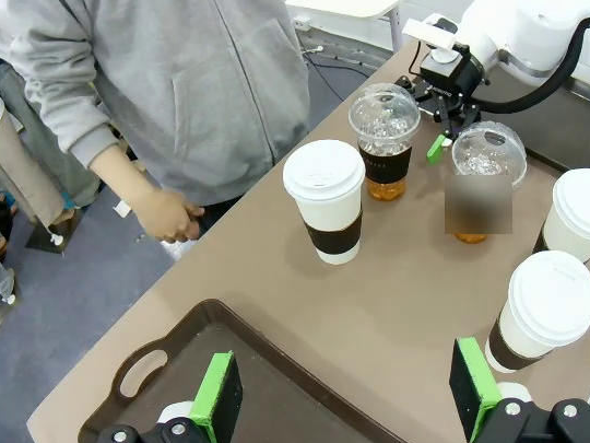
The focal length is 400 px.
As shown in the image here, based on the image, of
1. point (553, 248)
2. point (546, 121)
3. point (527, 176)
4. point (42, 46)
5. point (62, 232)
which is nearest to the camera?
point (553, 248)

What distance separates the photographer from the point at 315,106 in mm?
2238

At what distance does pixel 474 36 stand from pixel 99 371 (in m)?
0.743

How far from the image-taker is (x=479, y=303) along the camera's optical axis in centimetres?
46.7

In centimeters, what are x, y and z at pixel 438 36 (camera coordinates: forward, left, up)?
(46.3, -19.1, 24.5)

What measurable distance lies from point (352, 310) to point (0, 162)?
6.131 feet

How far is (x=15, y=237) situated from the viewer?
6.877 feet

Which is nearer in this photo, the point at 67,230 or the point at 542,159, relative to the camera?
the point at 542,159

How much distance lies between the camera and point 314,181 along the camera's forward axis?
0.409 metres

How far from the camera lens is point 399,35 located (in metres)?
1.268

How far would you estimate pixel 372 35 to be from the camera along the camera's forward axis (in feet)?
7.951

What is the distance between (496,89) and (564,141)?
0.178 metres

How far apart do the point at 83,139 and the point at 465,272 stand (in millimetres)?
592

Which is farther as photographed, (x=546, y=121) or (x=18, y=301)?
(x=18, y=301)

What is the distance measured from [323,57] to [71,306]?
2.179 m

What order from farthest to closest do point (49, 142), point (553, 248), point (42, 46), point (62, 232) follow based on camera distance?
point (62, 232)
point (49, 142)
point (42, 46)
point (553, 248)

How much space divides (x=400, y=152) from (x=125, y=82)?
0.418m

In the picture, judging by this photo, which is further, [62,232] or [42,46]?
[62,232]

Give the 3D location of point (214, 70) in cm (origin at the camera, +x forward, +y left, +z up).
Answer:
(58.3, 12.5, 23.7)

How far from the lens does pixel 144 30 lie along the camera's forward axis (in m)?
0.497

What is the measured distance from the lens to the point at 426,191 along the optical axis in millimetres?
583

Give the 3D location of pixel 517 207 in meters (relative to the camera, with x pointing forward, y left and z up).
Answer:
(0.535, -0.336, 0.023)

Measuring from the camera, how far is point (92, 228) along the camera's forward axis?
1.983 metres
